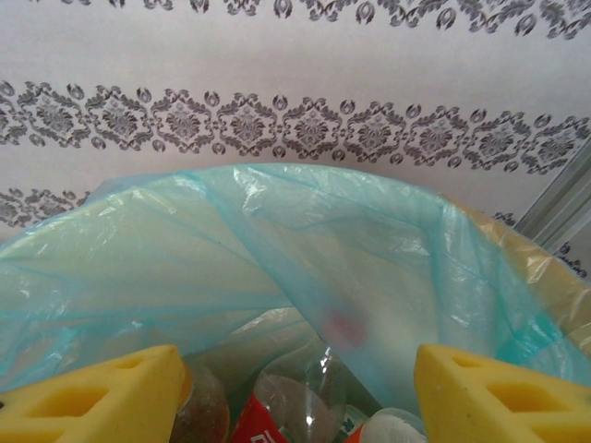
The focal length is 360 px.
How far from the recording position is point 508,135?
341 millimetres

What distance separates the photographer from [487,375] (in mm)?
72

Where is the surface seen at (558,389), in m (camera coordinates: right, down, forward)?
(0.049, 0.031, 0.067)

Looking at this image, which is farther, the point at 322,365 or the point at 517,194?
the point at 517,194

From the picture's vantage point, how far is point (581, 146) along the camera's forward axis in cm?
34.8

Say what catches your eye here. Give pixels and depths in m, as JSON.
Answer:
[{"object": "white cap", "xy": [392, 429], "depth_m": 0.207}]

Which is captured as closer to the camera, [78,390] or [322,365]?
[78,390]

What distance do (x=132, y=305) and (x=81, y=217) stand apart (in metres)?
0.05

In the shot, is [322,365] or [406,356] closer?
[406,356]

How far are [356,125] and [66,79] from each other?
255mm

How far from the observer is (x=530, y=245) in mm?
147

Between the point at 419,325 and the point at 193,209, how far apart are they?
0.13 m

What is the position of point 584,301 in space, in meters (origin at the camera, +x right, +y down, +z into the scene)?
(0.106, 0.028, 0.132)

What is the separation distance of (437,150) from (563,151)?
0.12 meters

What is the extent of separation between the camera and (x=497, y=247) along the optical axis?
0.489ft

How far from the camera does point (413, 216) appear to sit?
162 millimetres

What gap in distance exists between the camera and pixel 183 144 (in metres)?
0.36

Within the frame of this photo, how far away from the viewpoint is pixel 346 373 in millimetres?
234
